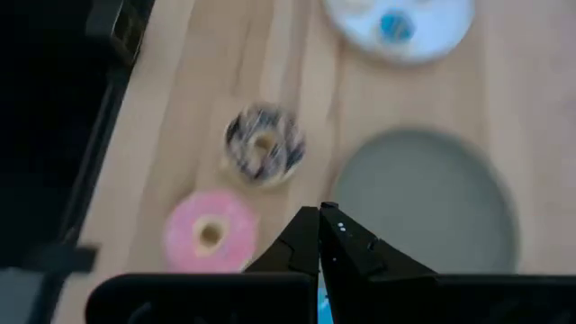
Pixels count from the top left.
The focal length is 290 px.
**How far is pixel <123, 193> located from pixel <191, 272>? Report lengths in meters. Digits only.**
0.104

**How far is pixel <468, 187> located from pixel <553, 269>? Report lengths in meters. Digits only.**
0.126

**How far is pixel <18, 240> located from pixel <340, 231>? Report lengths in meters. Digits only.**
0.313

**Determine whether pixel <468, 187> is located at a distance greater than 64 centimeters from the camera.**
nope

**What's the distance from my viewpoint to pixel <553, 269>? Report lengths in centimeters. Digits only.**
31.2

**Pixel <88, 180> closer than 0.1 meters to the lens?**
nope

